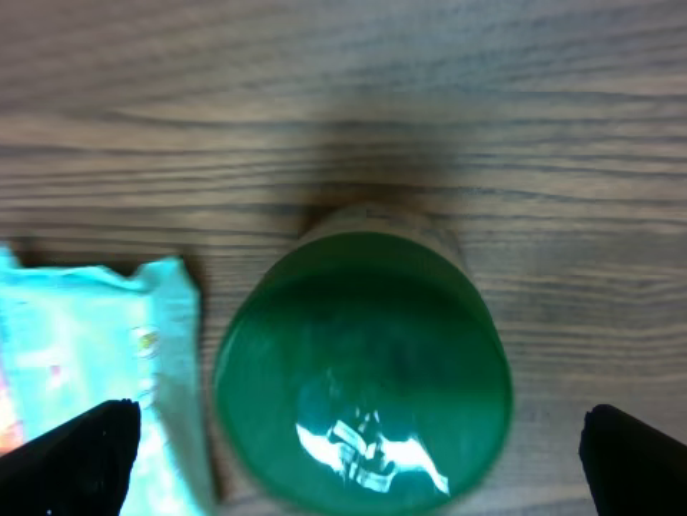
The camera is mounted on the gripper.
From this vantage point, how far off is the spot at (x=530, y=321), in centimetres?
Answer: 17.7cm.
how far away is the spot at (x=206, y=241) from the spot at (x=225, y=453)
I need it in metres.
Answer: I get 0.096m.
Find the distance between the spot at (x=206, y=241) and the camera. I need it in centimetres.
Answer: That's 18.4cm.
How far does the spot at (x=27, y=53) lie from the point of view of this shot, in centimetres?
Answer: 17.5cm.
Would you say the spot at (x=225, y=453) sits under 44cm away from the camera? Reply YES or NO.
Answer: YES
